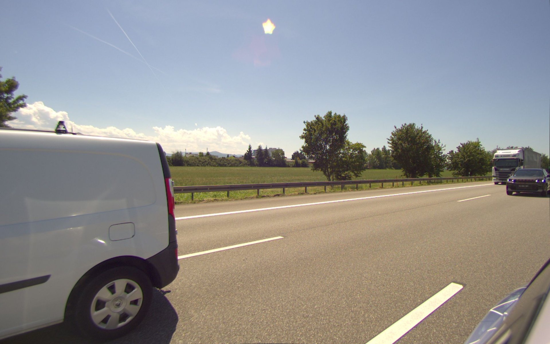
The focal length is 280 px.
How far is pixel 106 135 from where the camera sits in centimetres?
274

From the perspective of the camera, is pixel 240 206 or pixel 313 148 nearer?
pixel 240 206

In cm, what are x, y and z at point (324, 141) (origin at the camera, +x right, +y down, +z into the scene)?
(566, -275, 3007)

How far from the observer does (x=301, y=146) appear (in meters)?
28.8

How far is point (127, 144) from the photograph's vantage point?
2753mm

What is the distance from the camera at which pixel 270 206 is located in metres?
11.7

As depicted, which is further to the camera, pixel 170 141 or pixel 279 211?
pixel 279 211

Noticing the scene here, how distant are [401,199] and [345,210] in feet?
16.6

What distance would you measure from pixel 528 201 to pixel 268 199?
12398 mm

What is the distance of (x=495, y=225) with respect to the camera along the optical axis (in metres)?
7.55

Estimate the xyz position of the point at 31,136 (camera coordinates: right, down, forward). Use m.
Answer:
(-1.97, -0.26, 2.34)

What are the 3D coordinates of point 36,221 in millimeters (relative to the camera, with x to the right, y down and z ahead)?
(-1842, 395, 2230)

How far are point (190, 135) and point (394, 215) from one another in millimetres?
8088

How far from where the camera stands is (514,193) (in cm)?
1757

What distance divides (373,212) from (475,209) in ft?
13.8

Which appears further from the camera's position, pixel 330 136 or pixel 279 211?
pixel 330 136

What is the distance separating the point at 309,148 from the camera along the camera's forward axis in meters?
28.6

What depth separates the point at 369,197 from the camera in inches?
588

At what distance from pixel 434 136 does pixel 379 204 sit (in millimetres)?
34408

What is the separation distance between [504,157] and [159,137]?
42.0 m

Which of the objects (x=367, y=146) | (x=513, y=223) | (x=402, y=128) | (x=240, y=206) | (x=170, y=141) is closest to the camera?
(x=170, y=141)

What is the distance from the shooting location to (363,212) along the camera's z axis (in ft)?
32.6

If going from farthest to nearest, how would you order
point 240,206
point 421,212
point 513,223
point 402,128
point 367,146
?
point 402,128, point 367,146, point 240,206, point 421,212, point 513,223
